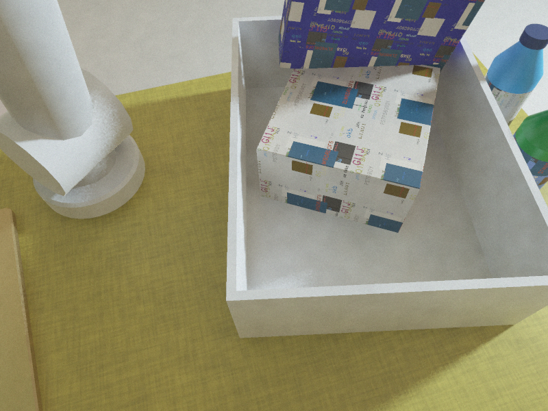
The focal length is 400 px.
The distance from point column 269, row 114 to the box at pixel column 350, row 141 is 20 centimeters.
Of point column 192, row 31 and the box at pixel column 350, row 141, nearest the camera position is the box at pixel column 350, row 141.
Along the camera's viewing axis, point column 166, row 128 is 60 centimeters out.
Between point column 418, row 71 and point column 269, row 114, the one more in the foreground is point column 418, row 71.
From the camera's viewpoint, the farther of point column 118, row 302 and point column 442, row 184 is point column 442, row 184.
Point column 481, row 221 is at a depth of 48 centimeters.
